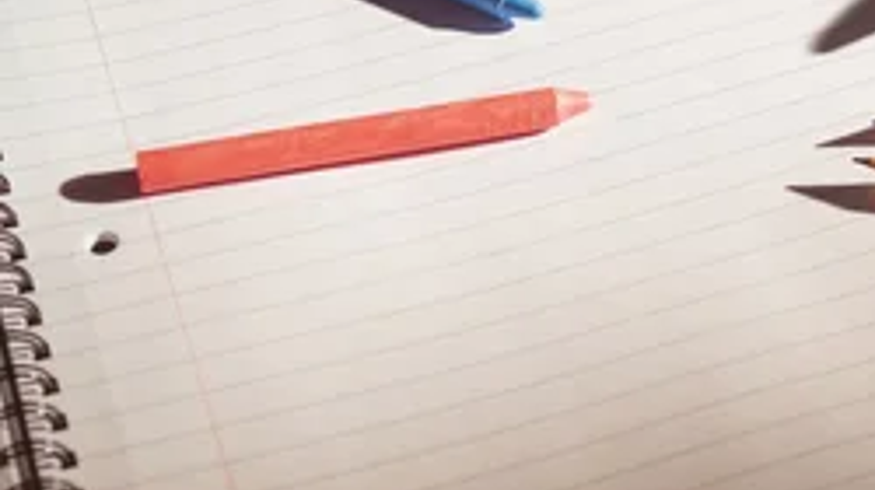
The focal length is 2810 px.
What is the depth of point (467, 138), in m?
0.553
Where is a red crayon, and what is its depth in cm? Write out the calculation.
Position in the image: (358, 138)
Opposite edges: (138, 176), (589, 103)
Apparent span = sqrt((589 - 138)^2 + (176 - 103)^2) = 457 px
Real span ≈ 9.0 cm
Distance from the camera = focal length * real span / apparent span = 2810 * 9.0 / 457 = 55.3 cm
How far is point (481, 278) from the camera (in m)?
0.533
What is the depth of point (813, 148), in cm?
55.8
